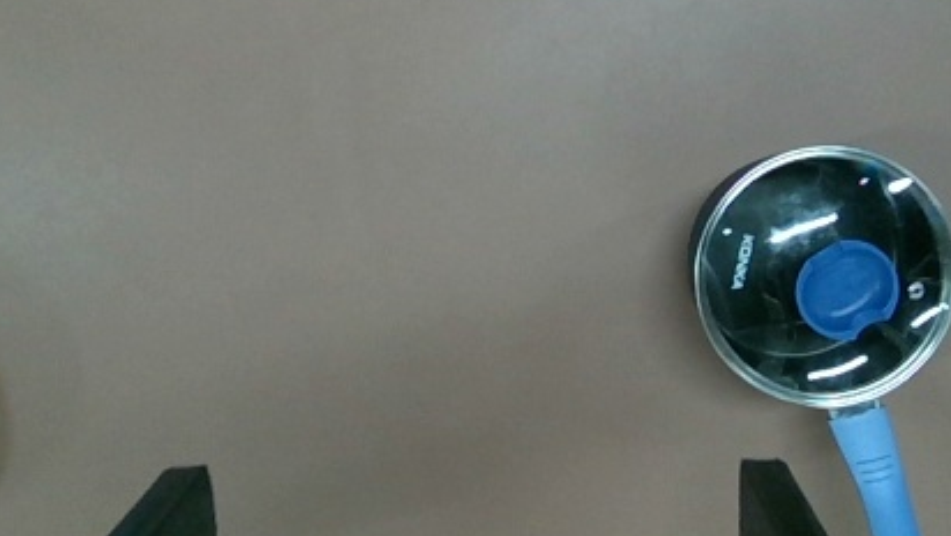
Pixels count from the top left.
**Question:** how far r the fingers from the pot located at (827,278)
**Answer:** 42.2 centimetres.

